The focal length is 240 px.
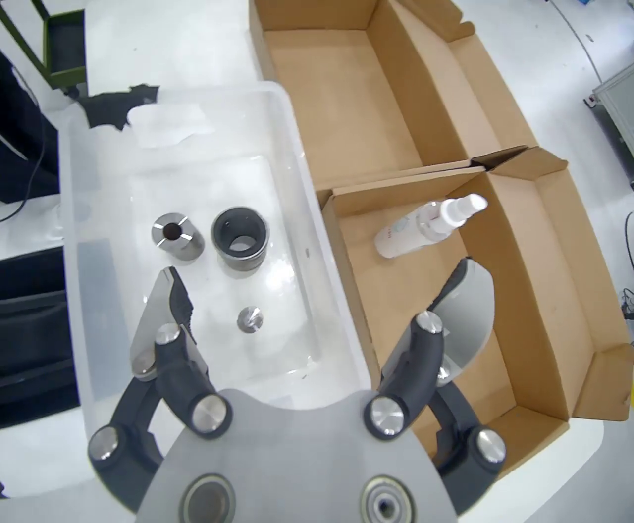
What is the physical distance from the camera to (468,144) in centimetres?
29.6

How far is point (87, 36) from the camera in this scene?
0.307 metres

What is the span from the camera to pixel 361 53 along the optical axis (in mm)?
377

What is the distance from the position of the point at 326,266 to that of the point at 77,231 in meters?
0.193

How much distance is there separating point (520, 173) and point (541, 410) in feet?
1.047

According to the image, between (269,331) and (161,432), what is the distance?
14.4 centimetres

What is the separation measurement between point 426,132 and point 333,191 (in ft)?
0.674

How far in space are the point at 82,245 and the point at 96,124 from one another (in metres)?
0.117

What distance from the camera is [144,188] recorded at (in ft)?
0.909

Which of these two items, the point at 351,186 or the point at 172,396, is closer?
the point at 172,396

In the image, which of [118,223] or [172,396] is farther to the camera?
[118,223]

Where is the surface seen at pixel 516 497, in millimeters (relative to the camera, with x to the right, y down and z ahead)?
(285, 333, 280)

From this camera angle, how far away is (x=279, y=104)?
22.4 centimetres

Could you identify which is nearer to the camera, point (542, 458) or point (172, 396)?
point (172, 396)

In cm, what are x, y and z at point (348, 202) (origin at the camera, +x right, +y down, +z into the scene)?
(4.4, -5.9, 27.1)

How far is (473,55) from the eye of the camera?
43.5 cm

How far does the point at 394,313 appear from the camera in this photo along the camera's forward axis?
29.4cm

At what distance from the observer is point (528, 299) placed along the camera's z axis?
0.882ft

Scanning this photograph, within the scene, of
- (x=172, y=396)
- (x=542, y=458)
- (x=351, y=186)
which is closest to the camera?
(x=172, y=396)

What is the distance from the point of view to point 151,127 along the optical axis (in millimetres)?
225

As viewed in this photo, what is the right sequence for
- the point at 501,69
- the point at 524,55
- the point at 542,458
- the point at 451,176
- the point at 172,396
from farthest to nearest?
the point at 524,55 > the point at 501,69 > the point at 542,458 > the point at 451,176 > the point at 172,396

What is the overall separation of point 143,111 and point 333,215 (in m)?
0.200

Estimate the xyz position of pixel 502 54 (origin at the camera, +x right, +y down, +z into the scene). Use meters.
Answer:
(1.553, -1.606, 1.705)
